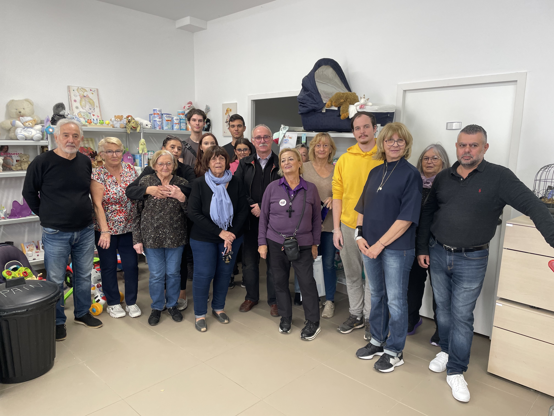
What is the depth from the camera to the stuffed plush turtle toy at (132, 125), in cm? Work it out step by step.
Edges: (128, 114), (128, 133)
Physical size parallel to the image plane: about 23.6 cm
Apparent size = 133 - 114 = 19 px
Focal length: about 390 px
Depth = focal length * physical size / apparent size = 390 * 23.6 / 19 = 484.4 cm
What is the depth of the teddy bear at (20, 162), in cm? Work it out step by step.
Edges: (12, 166), (28, 166)
Physical size parallel to the image plane: about 16.9 cm
Apparent size = 28 - 12 = 16 px
Depth = focal length * physical size / apparent size = 390 * 16.9 / 16 = 411.9 cm
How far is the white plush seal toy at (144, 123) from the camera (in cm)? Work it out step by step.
Edges: (135, 119), (151, 124)
Physical size parallel to the image plane: about 22.9 cm
Apparent size = sqrt((151 - 135)^2 + (124 - 119)^2) = 17 px
Depth = focal length * physical size / apparent size = 390 * 22.9 / 17 = 525.4 cm
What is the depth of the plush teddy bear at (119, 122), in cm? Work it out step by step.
Edges: (110, 121), (126, 121)
Physical size parallel to the image plane: about 20.4 cm
Apparent size = 126 - 110 = 16 px
Depth = focal length * physical size / apparent size = 390 * 20.4 / 16 = 497.2 cm
